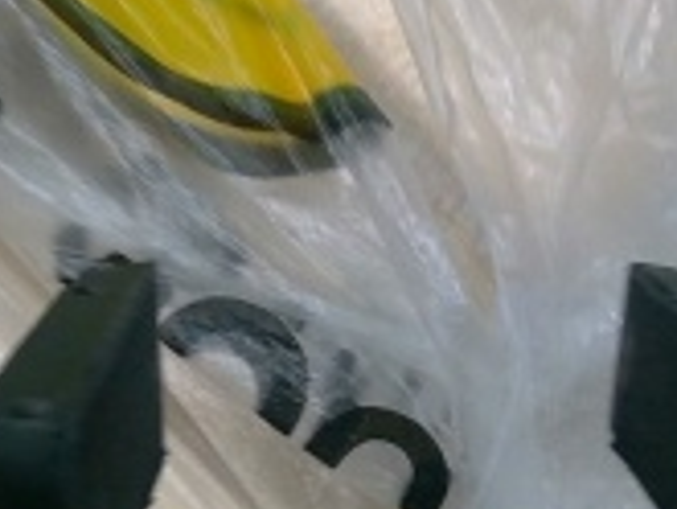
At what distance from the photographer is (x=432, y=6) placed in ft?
0.615

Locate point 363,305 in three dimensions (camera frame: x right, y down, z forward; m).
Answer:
(0.004, 0.008, 0.137)

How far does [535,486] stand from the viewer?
16.4cm

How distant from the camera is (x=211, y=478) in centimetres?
16.4

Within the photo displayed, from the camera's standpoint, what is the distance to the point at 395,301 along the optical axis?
5.42 inches

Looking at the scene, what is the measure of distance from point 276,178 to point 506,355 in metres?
0.061

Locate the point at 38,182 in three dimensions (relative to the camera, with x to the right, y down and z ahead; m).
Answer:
(-0.048, -0.011, 0.142)

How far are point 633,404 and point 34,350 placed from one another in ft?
0.206

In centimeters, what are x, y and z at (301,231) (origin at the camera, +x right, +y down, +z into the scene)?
(-0.6, -0.3, 13.7)

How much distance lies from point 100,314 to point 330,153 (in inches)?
2.24

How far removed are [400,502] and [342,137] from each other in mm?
58

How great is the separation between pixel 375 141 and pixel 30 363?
0.238 feet

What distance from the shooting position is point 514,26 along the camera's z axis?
0.186 m

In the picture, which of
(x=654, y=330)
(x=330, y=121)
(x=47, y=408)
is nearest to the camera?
(x=47, y=408)

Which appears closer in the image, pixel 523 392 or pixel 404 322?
pixel 404 322

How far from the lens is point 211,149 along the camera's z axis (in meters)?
0.137

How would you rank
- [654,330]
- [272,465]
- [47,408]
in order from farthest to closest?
[272,465] > [654,330] > [47,408]

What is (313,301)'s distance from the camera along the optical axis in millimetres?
137

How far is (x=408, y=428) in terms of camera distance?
0.140 m

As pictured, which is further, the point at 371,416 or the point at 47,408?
the point at 371,416

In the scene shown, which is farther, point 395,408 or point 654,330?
point 395,408

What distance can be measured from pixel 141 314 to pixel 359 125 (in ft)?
0.182

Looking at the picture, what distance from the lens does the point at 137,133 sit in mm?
140
